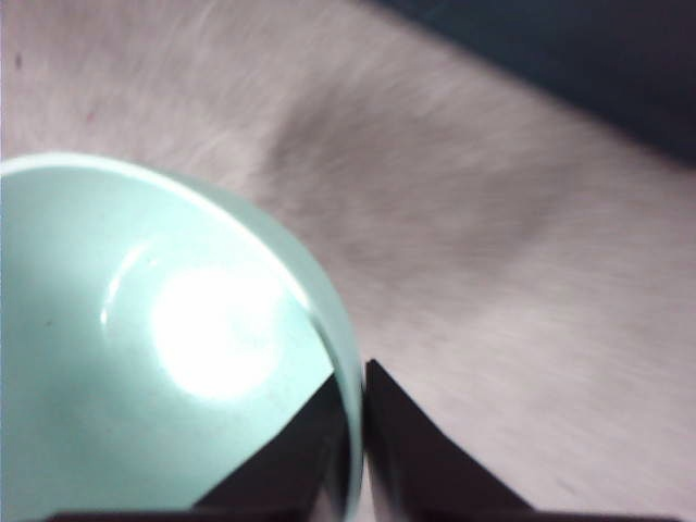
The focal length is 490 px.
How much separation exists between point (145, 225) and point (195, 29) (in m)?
0.121

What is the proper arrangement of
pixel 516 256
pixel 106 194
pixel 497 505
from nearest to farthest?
pixel 497 505
pixel 106 194
pixel 516 256

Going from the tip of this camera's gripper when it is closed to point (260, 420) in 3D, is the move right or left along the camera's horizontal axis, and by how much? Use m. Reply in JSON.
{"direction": "left", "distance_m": 0.031}

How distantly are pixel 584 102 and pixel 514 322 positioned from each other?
0.314 feet

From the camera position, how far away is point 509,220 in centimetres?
21.2

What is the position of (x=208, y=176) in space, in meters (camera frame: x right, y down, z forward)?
(-0.069, -0.039, 0.229)

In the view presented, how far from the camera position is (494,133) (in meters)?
0.208

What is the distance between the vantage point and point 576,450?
0.223m

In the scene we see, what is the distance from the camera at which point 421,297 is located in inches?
8.77

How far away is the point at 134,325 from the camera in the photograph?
0.511 ft

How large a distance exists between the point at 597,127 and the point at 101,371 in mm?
204

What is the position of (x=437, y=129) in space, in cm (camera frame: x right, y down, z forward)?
(3.5, -5.6, 21.1)

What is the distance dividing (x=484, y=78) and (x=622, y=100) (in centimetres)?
5.4

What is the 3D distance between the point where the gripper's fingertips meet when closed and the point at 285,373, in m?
0.037

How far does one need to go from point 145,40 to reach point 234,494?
0.218 m

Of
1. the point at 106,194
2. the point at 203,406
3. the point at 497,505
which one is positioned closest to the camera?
the point at 497,505

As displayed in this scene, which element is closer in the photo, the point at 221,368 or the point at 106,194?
the point at 106,194

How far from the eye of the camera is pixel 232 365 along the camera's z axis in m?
0.157

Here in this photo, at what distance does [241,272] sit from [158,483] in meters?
0.066

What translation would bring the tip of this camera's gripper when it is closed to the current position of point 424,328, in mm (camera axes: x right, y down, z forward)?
(30, 2, 102)

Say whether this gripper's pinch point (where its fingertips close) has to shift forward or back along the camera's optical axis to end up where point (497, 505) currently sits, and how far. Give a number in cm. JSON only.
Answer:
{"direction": "back", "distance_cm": 5.6}

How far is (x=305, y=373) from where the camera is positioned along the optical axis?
148 mm

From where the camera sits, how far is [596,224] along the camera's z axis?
20.7cm

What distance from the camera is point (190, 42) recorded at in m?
0.221

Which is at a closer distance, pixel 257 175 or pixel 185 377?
pixel 185 377

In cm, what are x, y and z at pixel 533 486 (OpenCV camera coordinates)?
(8.2, 10.5, 22.8)

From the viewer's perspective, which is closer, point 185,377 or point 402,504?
point 402,504
